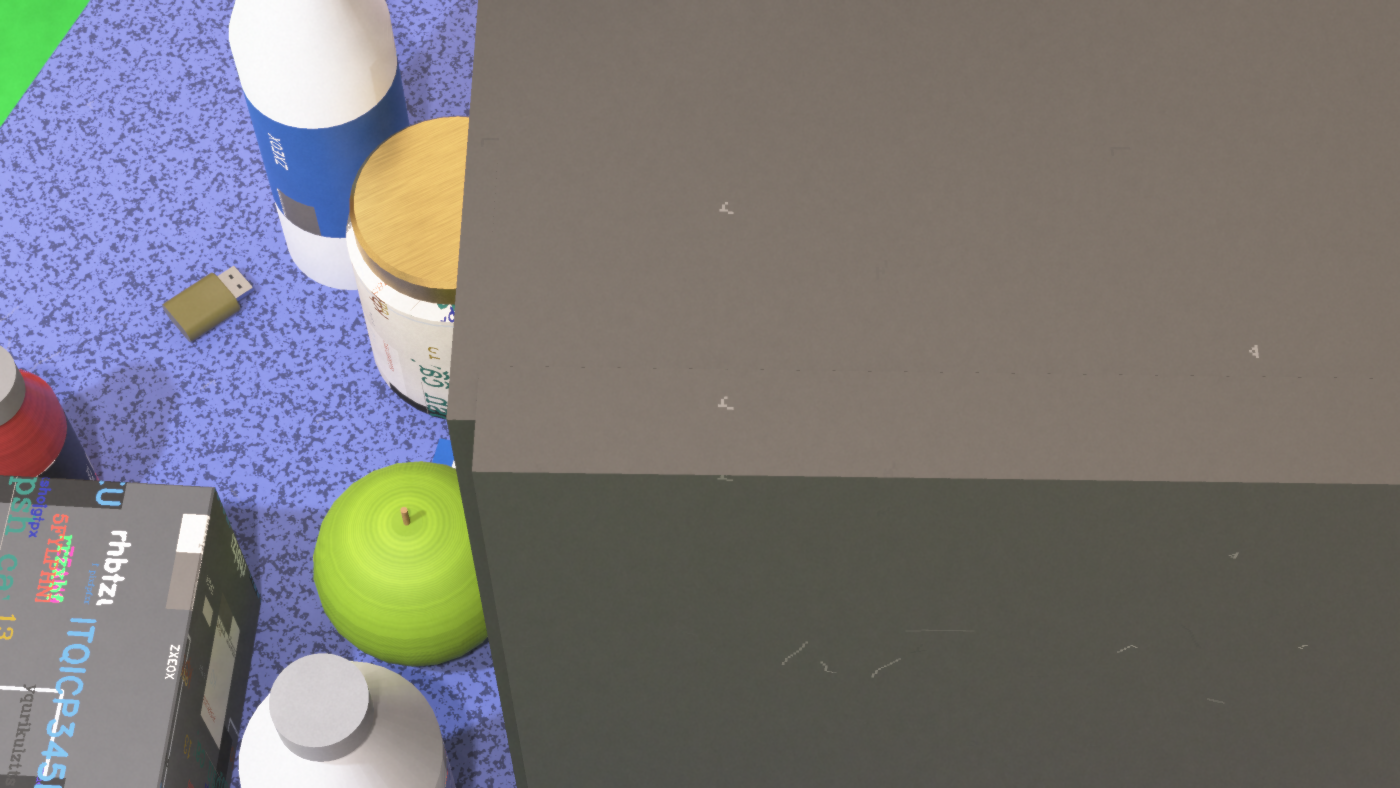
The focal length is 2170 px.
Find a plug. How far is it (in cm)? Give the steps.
Position in the image: (207, 302)
Opposite edges: (174, 324), (244, 278)
Apparent span = √((244 − 174)² + (324 − 278)²) = 84 px
Physical span ≈ 3.5 cm
Distance from the camera = focal length × physical span / apparent span = 2170 × 3.5 / 84 = 90.4 cm
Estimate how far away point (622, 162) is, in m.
0.275
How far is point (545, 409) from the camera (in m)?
0.257
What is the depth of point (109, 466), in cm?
87.4
